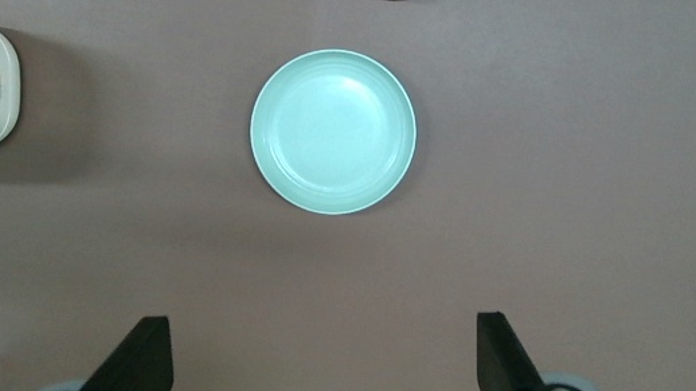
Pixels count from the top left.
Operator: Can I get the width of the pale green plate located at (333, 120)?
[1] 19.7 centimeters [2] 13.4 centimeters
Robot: 1
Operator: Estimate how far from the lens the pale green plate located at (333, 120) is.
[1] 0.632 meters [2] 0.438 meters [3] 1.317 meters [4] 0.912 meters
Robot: 1
